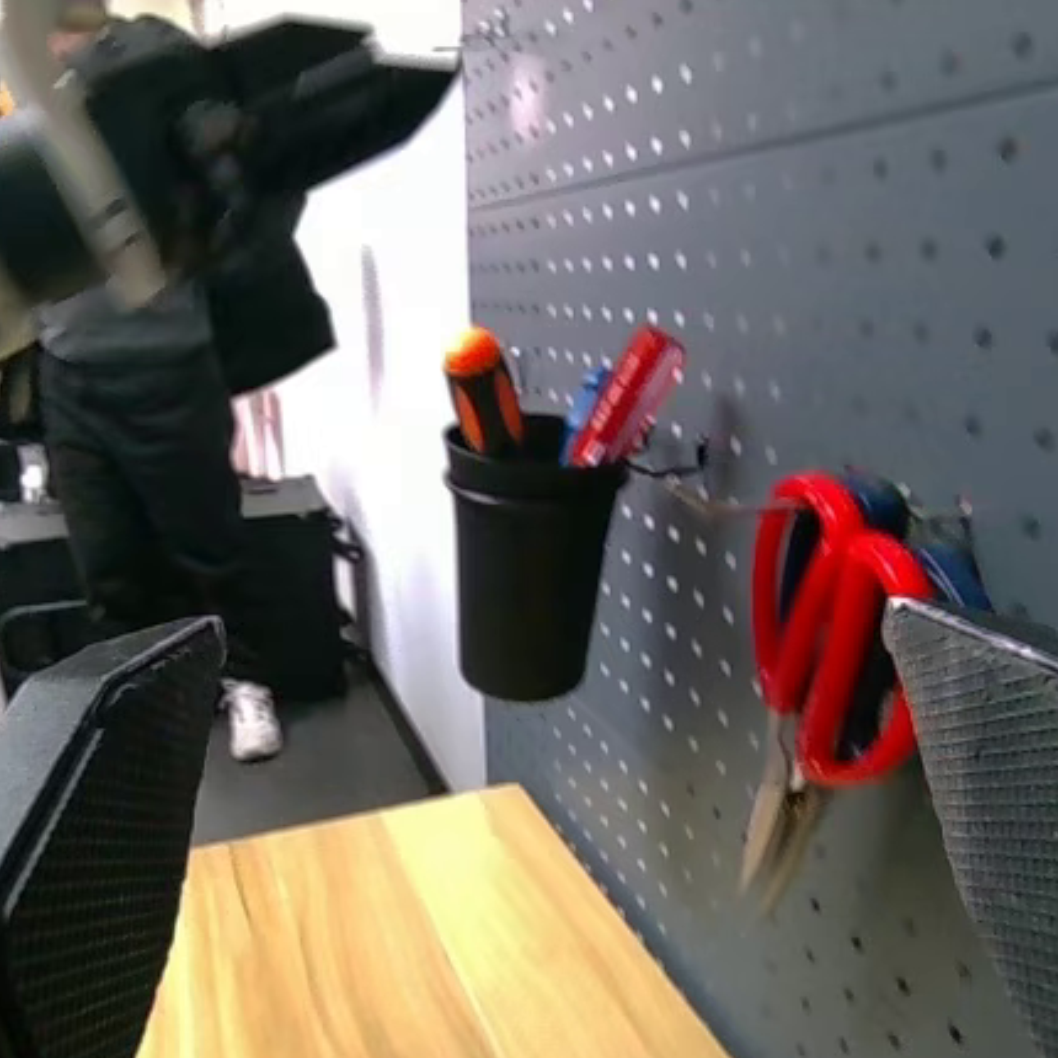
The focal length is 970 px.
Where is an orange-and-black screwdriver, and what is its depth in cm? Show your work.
Position in the image: (476, 389)
Endpoints: (466, 331), (500, 454)
Span in pixels = √((500 − 466)² + (454 − 331)²) = 128 px
Physical span ≈ 5.3 cm
Distance from the camera = focal length × physical span / span in pixels = 970 × 5.3 / 128 = 40.2 cm
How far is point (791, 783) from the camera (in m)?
0.34
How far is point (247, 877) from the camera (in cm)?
62.3
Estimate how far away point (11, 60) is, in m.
0.23
